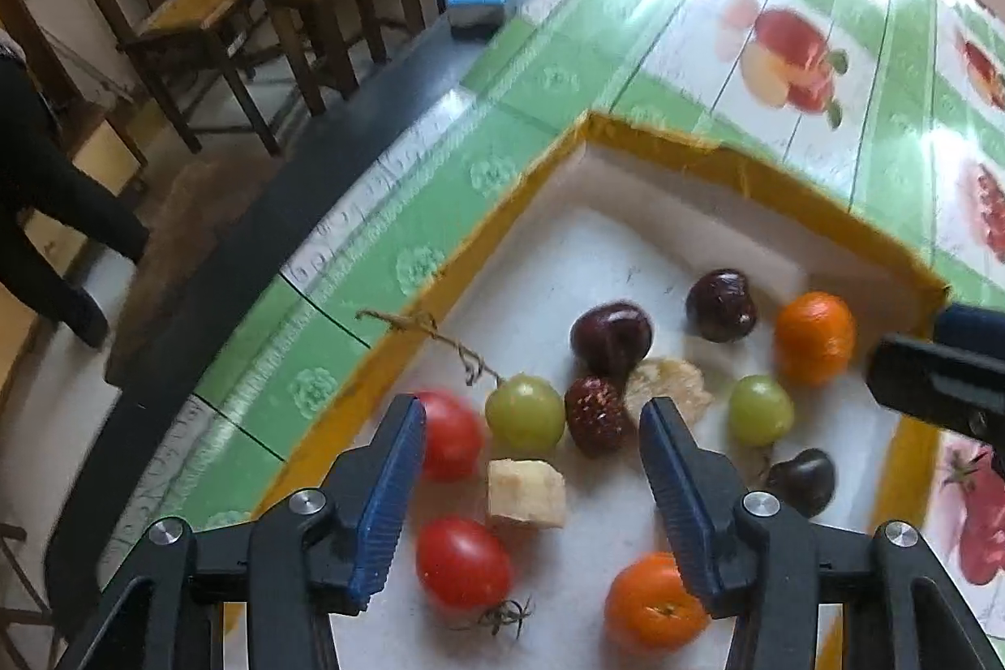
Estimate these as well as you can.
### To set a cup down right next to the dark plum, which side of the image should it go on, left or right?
right

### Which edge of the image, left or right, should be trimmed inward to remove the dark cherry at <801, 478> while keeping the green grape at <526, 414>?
right

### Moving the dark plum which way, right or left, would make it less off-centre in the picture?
left

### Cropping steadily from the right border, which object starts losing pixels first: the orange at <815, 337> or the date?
the orange

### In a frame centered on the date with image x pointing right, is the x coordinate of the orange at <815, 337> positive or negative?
positive

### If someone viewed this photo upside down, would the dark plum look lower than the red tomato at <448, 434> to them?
yes

